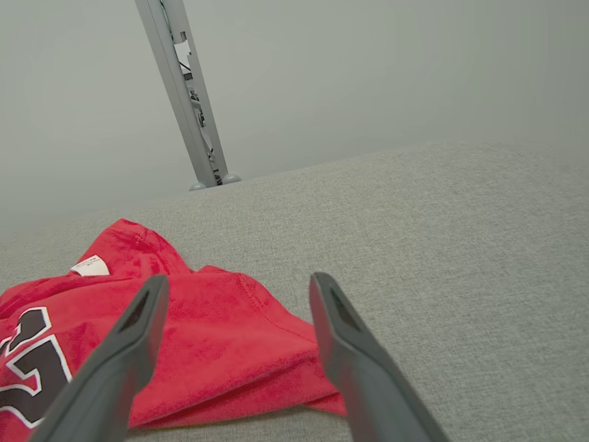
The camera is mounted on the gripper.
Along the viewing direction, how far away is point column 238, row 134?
67 cm

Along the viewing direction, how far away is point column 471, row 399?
18 cm

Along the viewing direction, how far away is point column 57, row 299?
21 cm

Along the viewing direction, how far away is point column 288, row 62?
61 cm

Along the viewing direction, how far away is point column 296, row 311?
23 cm

